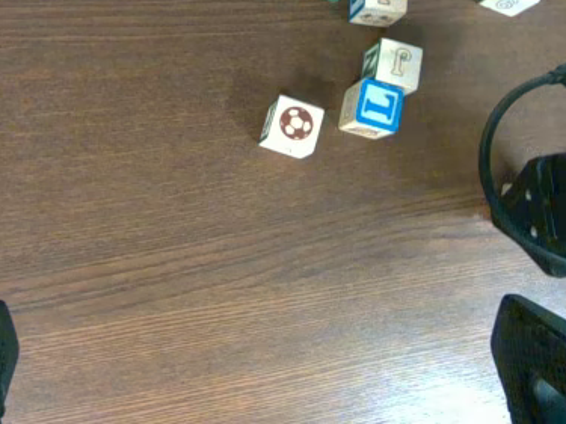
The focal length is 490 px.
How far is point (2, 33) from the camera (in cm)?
30.9
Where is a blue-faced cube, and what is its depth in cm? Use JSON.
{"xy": [372, 107], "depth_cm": 31.7}
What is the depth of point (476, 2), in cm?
37.9
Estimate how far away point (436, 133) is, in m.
0.36
